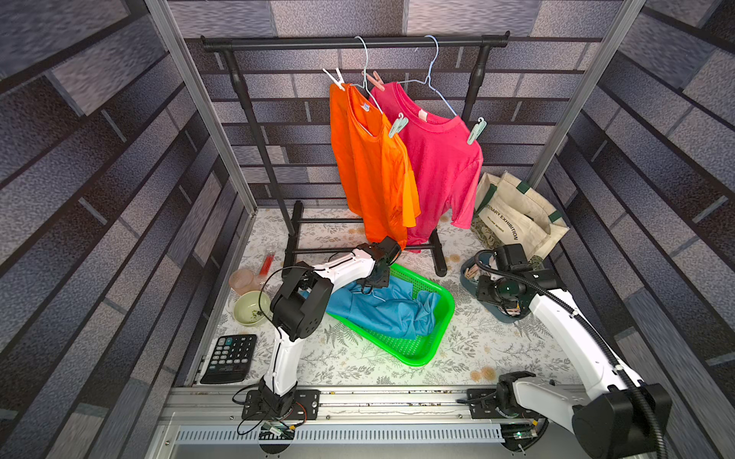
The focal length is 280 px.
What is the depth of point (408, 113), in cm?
76.2
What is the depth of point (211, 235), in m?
0.97
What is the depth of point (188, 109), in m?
0.85
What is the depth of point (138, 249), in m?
0.66
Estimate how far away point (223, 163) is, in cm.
105.6
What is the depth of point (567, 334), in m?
0.47
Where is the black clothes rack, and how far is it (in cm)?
(435, 235), 111.3 cm
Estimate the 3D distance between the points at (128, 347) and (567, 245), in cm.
129.6
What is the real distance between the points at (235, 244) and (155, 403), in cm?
59.0
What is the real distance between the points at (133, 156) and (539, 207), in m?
1.22
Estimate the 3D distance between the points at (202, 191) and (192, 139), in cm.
16.3
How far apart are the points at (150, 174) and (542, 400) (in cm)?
102.5
